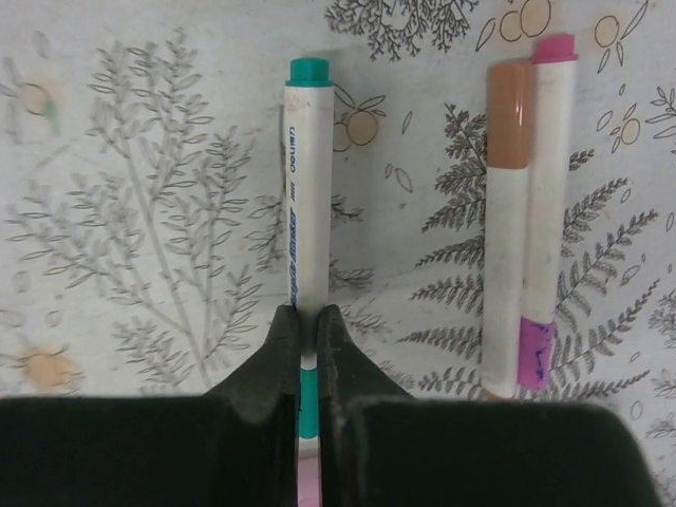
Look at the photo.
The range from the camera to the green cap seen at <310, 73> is 117 mm.
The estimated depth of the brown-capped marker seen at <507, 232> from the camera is 158 mm.
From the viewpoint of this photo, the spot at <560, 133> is 142 mm away.
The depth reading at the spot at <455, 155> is 149 mm.
